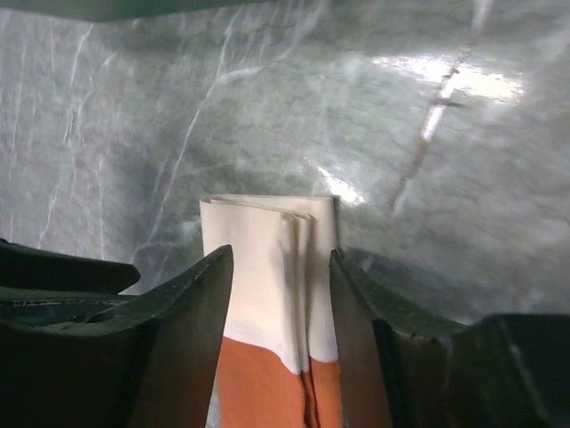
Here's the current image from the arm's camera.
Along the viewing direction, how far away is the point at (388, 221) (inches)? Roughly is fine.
5 in
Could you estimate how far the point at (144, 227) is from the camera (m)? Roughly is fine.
0.25 m
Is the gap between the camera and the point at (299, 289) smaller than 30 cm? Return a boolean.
true
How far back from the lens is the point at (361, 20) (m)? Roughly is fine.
0.13 m
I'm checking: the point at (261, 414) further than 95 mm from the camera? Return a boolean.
true
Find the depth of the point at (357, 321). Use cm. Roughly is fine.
8 cm
